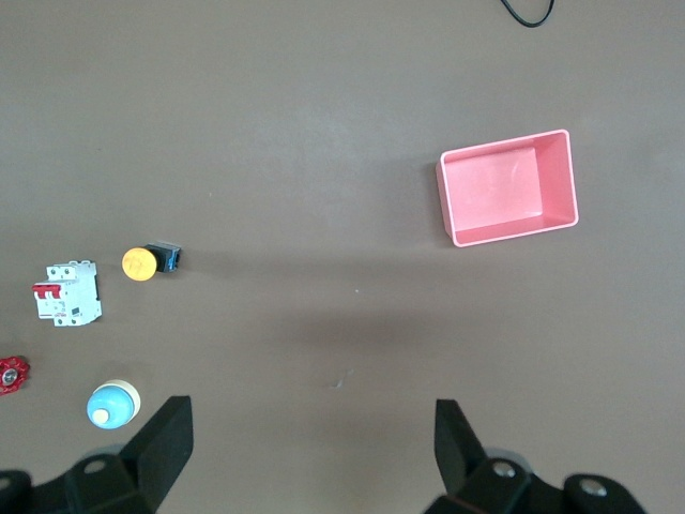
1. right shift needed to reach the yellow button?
nope
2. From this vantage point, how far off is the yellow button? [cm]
47
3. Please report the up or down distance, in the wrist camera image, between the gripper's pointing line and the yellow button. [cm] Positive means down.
-2
